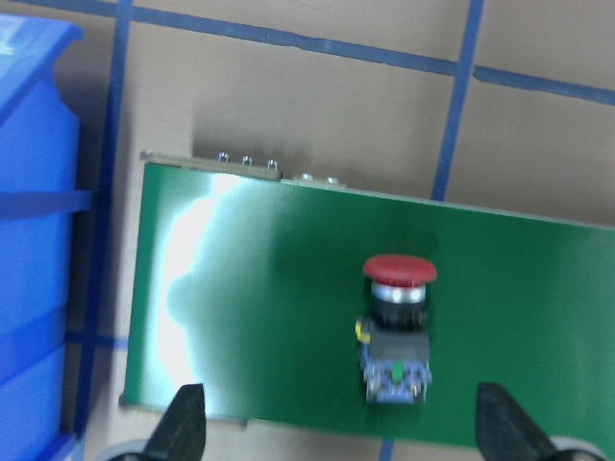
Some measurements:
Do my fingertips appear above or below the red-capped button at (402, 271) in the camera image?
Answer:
Below.
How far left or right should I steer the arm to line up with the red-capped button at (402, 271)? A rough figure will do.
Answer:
Right by 4 cm.
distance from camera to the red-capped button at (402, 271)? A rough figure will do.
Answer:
25 cm.
